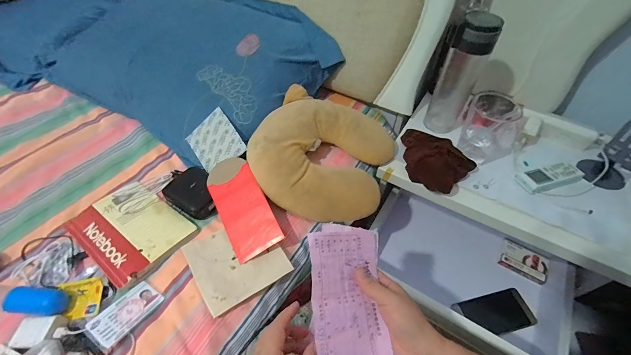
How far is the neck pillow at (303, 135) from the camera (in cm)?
57.8
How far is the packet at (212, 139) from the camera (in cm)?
58.7
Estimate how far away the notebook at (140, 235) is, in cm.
50.8
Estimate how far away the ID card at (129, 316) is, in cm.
42.0
